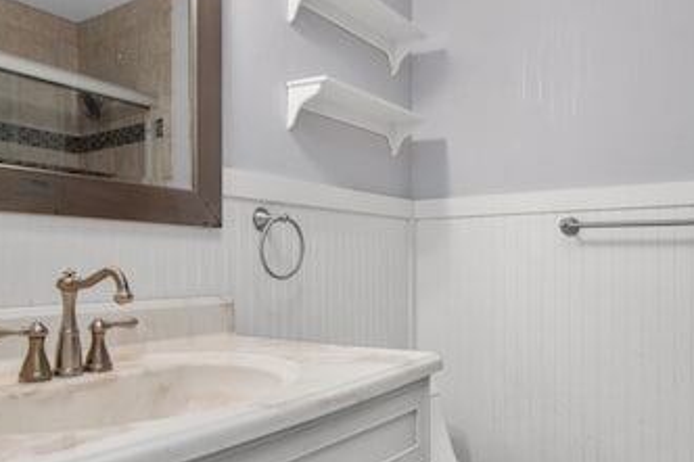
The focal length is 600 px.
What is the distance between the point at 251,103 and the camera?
1498mm

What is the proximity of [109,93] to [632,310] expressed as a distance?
1452mm

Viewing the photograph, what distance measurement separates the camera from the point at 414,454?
3.21 ft

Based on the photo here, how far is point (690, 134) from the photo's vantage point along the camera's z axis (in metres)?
1.65

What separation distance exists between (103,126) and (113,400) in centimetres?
52

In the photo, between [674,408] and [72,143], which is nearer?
[72,143]

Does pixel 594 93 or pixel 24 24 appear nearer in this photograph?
pixel 24 24

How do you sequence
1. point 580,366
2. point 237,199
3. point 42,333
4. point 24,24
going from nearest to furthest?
point 42,333
point 24,24
point 237,199
point 580,366

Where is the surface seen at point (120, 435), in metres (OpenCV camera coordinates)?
(-0.21, 0.19, 0.55)

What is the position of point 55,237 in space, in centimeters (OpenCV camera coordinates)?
(-51, 1, 106)

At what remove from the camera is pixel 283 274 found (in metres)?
1.55

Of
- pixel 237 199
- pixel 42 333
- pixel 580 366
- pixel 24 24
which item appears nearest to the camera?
pixel 42 333

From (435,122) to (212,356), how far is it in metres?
1.32

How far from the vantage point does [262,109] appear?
1.53 metres

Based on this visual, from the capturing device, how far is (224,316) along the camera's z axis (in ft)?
4.39

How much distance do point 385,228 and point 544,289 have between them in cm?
53

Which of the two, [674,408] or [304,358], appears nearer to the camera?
[304,358]

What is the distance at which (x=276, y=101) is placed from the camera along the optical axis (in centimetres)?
157

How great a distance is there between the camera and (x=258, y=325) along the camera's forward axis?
4.83 ft

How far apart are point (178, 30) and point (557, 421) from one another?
58.9 inches

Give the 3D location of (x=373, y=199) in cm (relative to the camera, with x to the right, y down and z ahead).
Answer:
(8, -9, 188)

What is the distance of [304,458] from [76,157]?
71cm

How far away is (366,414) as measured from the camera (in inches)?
33.8
